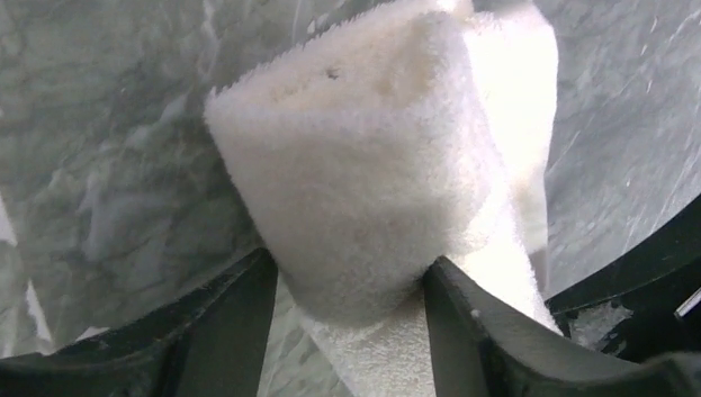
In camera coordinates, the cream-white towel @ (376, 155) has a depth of 11 centimetres.
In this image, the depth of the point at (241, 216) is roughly 15 centimetres.
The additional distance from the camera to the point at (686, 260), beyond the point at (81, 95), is 5 centimetres.
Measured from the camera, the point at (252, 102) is 11 centimetres away.
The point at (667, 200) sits 40 centimetres from the camera.
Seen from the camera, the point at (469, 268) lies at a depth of 14 centimetres.
